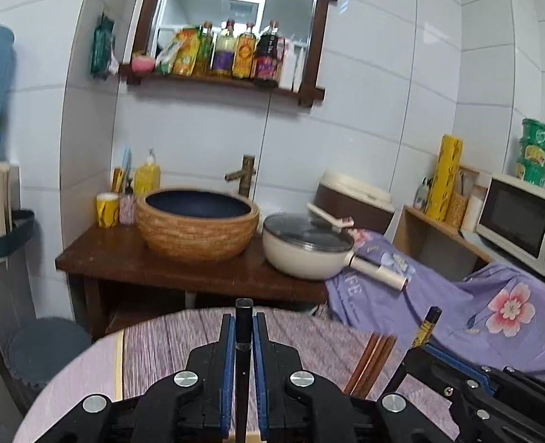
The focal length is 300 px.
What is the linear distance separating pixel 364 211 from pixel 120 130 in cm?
96.3

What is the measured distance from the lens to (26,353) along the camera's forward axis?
577 millimetres

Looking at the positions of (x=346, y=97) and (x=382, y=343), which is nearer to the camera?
(x=382, y=343)

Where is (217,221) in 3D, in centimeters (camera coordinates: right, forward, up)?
(-14.2, 76.6, -0.1)

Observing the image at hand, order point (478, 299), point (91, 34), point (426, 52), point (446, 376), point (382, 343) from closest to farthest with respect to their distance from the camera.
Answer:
point (446, 376) < point (382, 343) < point (91, 34) < point (478, 299) < point (426, 52)

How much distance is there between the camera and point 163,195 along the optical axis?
0.96m

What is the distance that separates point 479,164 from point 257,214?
3.218 feet

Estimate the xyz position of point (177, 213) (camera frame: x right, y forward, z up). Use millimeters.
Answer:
(-325, 988, 31)

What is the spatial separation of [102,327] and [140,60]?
0.91 m

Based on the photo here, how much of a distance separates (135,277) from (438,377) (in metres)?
0.75

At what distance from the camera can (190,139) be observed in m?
1.08

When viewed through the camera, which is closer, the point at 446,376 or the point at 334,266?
the point at 446,376

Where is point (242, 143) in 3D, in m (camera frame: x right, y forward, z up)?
(-0.113, 1.114, 0.301)

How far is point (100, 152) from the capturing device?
0.92 meters

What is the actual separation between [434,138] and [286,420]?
145.5 cm

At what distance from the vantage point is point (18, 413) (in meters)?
0.54

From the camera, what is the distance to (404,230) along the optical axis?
1311mm

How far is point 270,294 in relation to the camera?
0.78m

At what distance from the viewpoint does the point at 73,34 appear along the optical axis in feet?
1.79

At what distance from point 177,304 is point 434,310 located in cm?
99.3

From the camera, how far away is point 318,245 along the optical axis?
0.81 meters

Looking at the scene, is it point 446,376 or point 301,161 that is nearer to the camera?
point 446,376

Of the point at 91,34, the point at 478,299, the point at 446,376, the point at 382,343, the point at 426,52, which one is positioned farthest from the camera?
the point at 426,52
